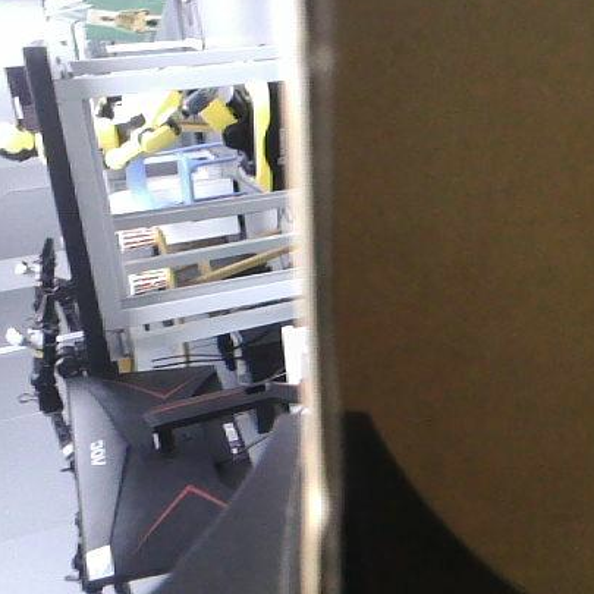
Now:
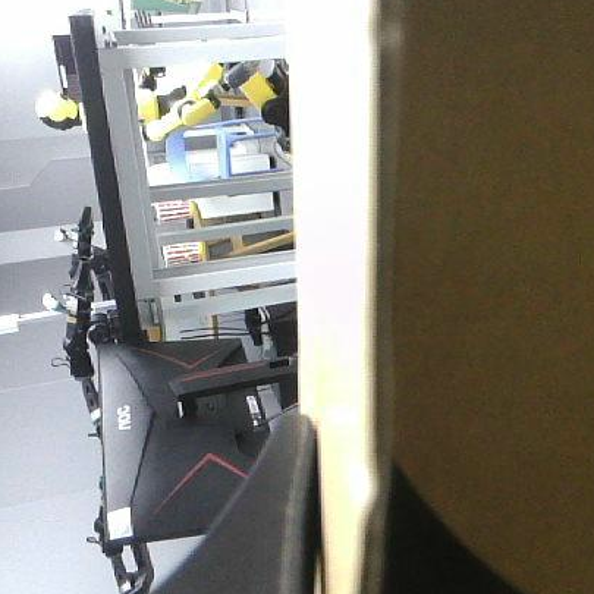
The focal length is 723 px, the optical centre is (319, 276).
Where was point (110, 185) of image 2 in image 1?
[72, 215]
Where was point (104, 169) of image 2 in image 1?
[65, 199]
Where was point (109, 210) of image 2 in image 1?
[72, 240]
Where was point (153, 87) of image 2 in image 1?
[111, 115]
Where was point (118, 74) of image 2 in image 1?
[75, 104]
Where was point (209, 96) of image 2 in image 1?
[168, 122]
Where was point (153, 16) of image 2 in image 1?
[107, 46]
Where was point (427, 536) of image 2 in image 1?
on the gripper
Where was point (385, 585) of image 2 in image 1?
on the gripper
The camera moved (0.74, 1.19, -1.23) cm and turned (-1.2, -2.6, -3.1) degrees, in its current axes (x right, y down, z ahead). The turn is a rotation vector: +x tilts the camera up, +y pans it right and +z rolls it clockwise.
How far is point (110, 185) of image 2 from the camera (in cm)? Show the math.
Same point in image 1: (72, 215)
Lens distortion: small
Without the rotation = (72, 215) rotated by (1.2, 2.6, 3.1) degrees = (112, 188)
Shift in y = 188 - 185 = 3 px, too small to triangulate
Estimated depth ≈ 151.9 cm
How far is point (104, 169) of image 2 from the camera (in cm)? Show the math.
Same point in image 1: (65, 199)
Lens distortion: small
Without the rotation = (65, 199) rotated by (1.2, 2.6, 3.1) degrees = (106, 172)
Shift in y = 172 - 169 = 3 px, too small to triangulate
Estimated depth ≈ 150.0 cm
